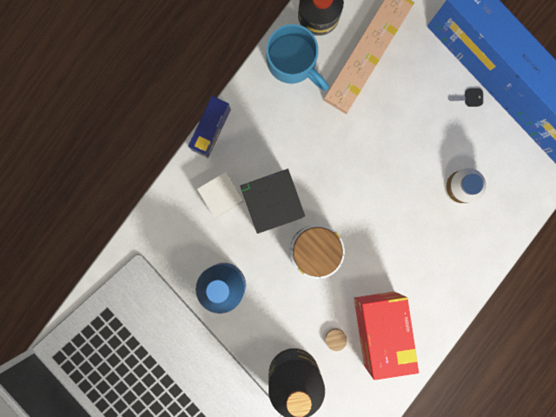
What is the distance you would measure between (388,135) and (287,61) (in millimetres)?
189

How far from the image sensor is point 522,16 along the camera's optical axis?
241.3 centimetres

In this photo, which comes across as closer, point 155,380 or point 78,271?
point 155,380

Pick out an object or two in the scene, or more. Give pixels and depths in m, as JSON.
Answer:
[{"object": "bottle", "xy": [221, 287], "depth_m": 1.455}, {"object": "mug", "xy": [294, 56], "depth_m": 1.657}]

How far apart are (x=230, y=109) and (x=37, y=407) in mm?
514

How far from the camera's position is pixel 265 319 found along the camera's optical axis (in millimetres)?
1651

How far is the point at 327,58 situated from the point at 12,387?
66.2 cm

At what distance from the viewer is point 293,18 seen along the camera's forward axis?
1.66 metres

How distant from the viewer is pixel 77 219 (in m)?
2.40

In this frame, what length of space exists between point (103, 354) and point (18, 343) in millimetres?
817

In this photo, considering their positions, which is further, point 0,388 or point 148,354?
point 148,354

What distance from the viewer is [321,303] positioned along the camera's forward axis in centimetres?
165.2

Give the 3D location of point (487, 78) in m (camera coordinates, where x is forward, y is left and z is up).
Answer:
(1.605, -0.306, 0.190)

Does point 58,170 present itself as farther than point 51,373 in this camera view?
Yes

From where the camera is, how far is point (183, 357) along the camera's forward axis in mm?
1637

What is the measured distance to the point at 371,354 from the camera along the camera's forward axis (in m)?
1.49

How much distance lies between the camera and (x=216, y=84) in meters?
2.40

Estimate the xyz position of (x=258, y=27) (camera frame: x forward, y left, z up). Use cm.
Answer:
(240.9, 4.3, 39.7)
